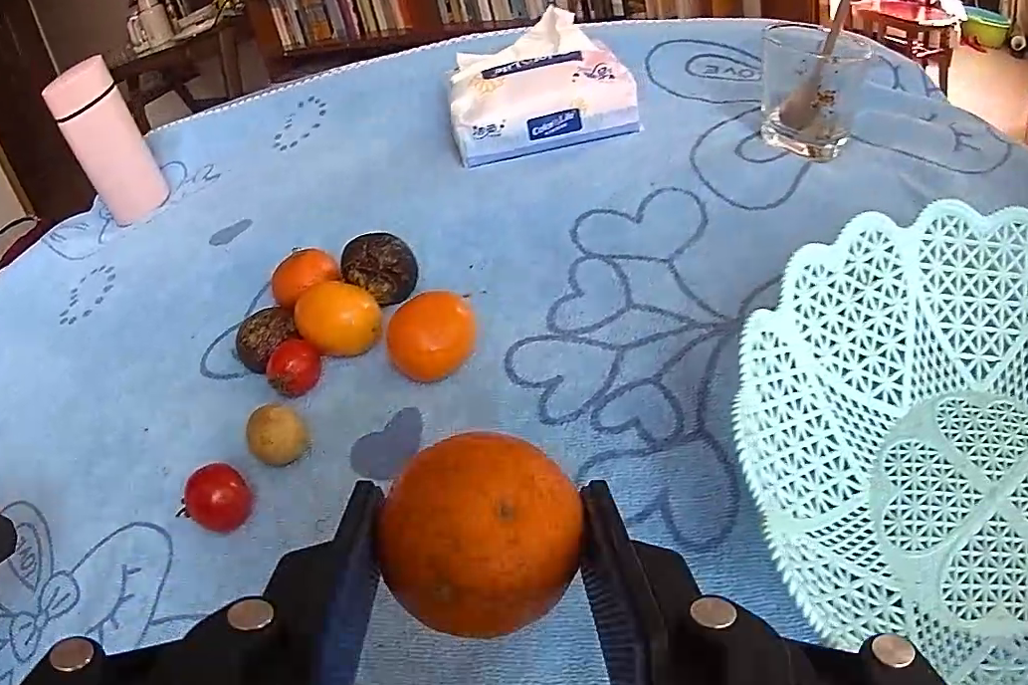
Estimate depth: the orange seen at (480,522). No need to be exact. 99 millimetres
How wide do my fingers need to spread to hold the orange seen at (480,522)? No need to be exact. 36 millimetres
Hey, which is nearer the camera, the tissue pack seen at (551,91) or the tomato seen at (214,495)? The tomato
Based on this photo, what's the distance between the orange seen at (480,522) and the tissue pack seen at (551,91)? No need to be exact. 344 millimetres
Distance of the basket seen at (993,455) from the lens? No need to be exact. 165 millimetres
